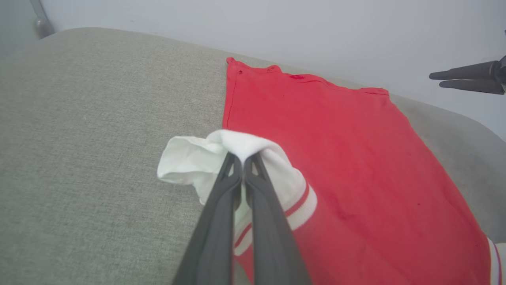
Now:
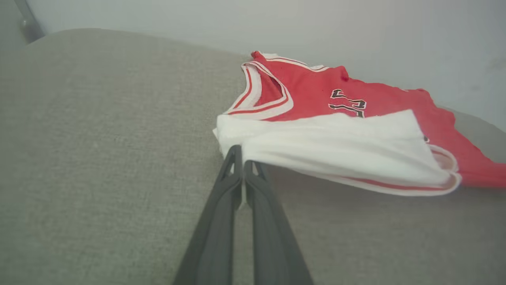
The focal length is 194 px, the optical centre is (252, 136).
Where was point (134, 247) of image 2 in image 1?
[106, 192]
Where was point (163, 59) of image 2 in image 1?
[151, 53]
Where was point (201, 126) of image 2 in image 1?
[175, 107]
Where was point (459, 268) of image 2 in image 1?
[396, 238]
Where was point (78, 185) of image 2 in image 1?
[68, 146]
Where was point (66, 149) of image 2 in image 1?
[61, 120]
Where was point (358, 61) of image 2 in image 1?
[343, 60]
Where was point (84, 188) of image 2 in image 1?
[72, 148]
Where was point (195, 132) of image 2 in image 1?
[169, 112]
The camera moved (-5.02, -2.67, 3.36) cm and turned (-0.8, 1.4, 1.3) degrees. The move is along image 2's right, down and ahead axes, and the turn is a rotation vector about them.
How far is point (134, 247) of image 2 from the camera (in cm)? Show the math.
Same point in image 1: (106, 192)
Lens distortion: small
Without the rotation = (106, 192) rotated by (0.8, -1.4, -1.3) degrees = (100, 193)
Shift in y = 193 − 247 = -54 px
Pixels from centre = 193 − 136 = 57 px
Depth = (focal length × move down − pixels from centre × move ahead) / shift = (194 × (-2.67) − 57 × 3.36) / (-54) = (-517.98 − 191.52) / (-54) = -709.5 / (-54) = 13.1 cm
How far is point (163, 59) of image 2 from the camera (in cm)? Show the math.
Same point in image 1: (151, 53)
Lens distortion: small
Without the rotation = (151, 53) rotated by (0.8, -1.4, -1.3) degrees = (142, 51)
Shift in x = 142 − 163 = -21 px
Pixels from centre = 142 − 252 = -110 px
Depth = (focal length × move right − pixels from centre × move ahead) / shift = (194 × (-5.02) − (-110) × 3.36) / (-21) = (-973.88 − (-369.6)) / (-21) = -604.28 / (-21) = 28.8 cm
